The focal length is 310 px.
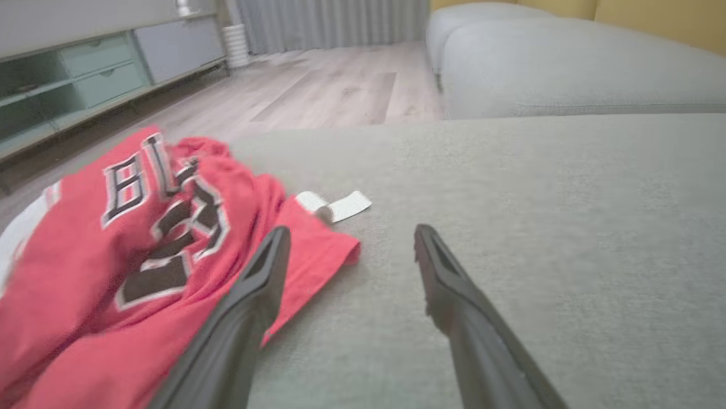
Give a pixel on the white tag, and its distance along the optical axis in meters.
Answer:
(342, 207), 0.247 meters

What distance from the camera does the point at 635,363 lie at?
0.442 ft

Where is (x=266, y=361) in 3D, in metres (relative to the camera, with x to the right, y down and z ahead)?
(-0.049, 0.080, 0.154)

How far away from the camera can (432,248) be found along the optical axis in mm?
91

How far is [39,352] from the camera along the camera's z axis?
0.133 meters

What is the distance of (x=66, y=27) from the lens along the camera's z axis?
1626 mm

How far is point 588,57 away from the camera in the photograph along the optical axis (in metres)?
0.637

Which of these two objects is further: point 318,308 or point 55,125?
point 55,125

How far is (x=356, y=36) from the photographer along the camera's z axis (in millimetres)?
3368

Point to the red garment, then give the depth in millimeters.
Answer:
(71, 298), 153 millimeters

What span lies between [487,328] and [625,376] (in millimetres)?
118

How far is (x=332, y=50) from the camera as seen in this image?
10.839 feet

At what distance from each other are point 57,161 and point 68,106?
279 millimetres

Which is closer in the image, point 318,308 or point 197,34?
point 318,308

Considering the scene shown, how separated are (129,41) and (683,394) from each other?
2345mm

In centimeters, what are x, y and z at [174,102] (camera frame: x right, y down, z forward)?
(-129.6, -69.9, 208.8)

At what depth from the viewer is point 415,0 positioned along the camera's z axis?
3128 millimetres

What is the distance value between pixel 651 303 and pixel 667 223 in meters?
0.072

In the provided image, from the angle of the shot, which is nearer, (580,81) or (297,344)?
(297,344)
